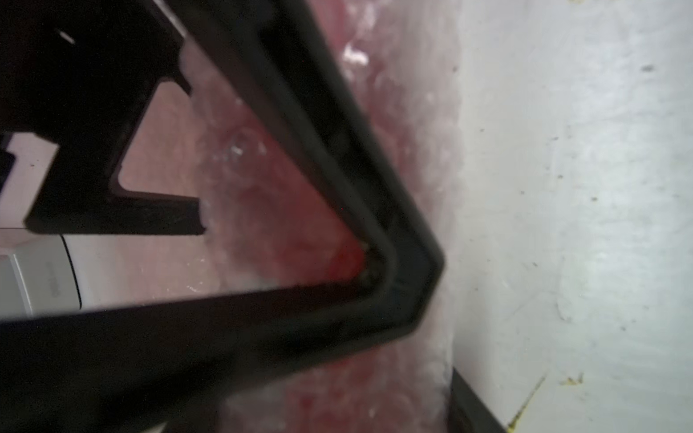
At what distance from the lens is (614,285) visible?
86mm

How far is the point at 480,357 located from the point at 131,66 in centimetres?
13.7

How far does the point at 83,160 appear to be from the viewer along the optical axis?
3.20 inches

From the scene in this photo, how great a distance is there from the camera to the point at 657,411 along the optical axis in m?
0.091

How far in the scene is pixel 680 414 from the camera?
8.9 cm

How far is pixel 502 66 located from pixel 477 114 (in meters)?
0.013

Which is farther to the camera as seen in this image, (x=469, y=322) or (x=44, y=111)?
(x=469, y=322)

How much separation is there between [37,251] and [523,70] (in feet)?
0.839

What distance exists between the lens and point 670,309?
8.4cm

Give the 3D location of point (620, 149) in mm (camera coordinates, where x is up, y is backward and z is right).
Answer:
(16, -78, 69)

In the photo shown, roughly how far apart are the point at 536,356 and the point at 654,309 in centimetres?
3.1

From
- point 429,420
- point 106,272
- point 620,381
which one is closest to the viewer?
point 429,420

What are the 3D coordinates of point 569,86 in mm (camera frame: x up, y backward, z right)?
(32, -78, 57)

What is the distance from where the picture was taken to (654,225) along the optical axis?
8.0 cm

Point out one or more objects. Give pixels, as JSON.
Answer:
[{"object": "wrapped bottle", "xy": [271, 212]}]

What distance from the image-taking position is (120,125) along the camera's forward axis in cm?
8.3

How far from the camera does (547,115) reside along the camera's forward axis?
0.267 ft

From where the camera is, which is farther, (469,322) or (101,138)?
(469,322)
